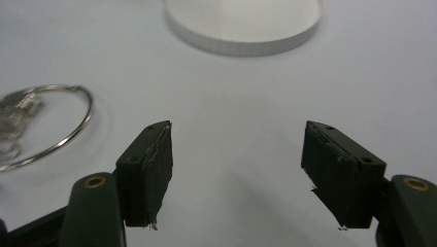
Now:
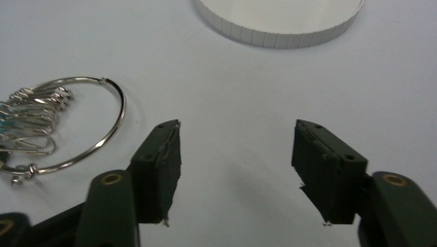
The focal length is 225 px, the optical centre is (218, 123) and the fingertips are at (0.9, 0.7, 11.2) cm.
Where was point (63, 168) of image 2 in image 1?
[22, 166]
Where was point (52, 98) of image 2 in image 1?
[21, 104]
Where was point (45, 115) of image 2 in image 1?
[12, 121]
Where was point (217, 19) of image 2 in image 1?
[187, 32]
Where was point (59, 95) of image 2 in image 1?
[29, 101]
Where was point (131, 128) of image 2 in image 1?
[98, 131]
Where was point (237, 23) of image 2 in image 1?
[205, 34]
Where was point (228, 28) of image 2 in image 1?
[197, 40]
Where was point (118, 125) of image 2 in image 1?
[81, 127]
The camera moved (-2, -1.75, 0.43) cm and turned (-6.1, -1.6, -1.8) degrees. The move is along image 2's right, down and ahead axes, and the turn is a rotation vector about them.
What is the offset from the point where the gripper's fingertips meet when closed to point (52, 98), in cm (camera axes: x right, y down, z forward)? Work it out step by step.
Same point in image 1: (21, 104)
Lens distortion: small
With the camera's turn undone = (21, 104) rotated by (6.1, 1.6, 1.8) degrees = (30, 74)
Disparity in y = 74 − 98 = -24 px
Pixels from centre = 74 − 123 = -49 px
Depth = (focal length × move down − pixels from centre × move ahead) ÷ disparity = (225 × (-1.75) − (-49) × 0.43) ÷ (-24) = (-393.75 − (-21.07)) ÷ (-24) = -372.68 ÷ (-24) = 15.5 cm
Right of the camera ≈ -11.6 cm
Down from the camera ≈ -1.7 cm
Offset = (right, down, depth) − fingertips = (-11.6, -1.7, 15.5) − (0.9, 0.7, 11.2) = (-12.5, -2.4, 4.3) cm
Would closing now pinch that exact spot? no
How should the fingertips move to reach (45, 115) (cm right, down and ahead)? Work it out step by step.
Same point in image 1: (12, 121)
Lens distortion: small
With the camera's turn undone = (12, 121) rotated by (6.1, 1.6, 1.8) degrees = (22, 91)
Disparity in y = 91 − 115 = -24 px
Pixels from centre = 91 − 123 = -32 px
Depth = (focal length × move down − pixels from centre × move ahead) ÷ disparity = (225 × (-1.75) − (-32) × 0.43) ÷ (-24) = (-393.75 − (-13.76)) ÷ (-24) = -379.99 ÷ (-24) = 15.8 cm
Right of the camera = (x − centre x) × depth ÷ focal length = (45 − 218) × 15.8 ÷ 225 = -12.1 cm
Down from the camera = (y − centre y) × depth ÷ focal length = (115 − 123) × 15.8 ÷ 225 = -0.6 cm
Offset = (right, down, depth) − fingertips = (-12.1, -0.6, 15.8) − (0.9, 0.7, 11.2) = (-13.0, -1.3, 4.6) cm
Would closing now pinch that exact spot? no
